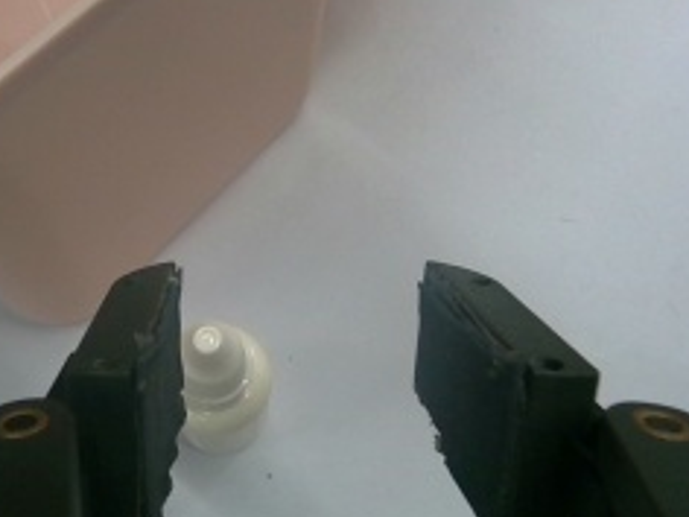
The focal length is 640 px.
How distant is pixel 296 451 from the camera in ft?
0.691

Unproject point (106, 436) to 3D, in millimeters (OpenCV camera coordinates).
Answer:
(-27, 21, 70)

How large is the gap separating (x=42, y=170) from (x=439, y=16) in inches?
8.39

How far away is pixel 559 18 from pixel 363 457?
213 millimetres

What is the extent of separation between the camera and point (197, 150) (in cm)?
19.5

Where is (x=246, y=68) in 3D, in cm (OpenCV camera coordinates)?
(-2.9, -5.6, 18.8)

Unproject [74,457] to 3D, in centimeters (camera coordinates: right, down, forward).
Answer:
(-2.7, 2.0, 6.1)

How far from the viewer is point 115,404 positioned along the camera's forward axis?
0.069 metres

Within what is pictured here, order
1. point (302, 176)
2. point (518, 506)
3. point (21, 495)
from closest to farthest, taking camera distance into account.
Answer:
point (21, 495) < point (518, 506) < point (302, 176)

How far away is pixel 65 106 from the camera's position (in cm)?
12.4

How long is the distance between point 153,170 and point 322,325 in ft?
0.279

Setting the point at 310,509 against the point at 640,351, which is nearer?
the point at 310,509

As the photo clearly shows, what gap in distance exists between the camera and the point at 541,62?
0.290 meters

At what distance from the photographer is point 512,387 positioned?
0.253 feet

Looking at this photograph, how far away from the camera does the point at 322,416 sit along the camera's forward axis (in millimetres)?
216

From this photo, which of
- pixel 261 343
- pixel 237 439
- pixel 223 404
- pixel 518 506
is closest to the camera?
pixel 518 506

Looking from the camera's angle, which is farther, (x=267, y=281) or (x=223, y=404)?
(x=267, y=281)

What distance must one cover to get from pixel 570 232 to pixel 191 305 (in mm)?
147

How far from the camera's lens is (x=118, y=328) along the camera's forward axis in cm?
7.9

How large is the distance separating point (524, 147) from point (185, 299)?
14.9 cm

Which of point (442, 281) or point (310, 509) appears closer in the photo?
point (442, 281)

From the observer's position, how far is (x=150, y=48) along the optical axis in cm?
13.8

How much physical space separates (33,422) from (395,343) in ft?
0.568
